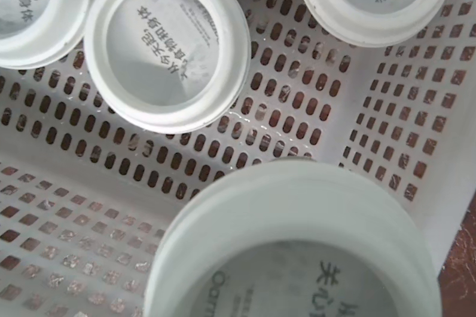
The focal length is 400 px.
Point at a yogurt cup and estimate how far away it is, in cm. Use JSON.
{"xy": [165, 31], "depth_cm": 18.2}
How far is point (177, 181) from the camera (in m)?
0.258
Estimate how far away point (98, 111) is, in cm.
25.1
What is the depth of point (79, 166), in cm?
25.4
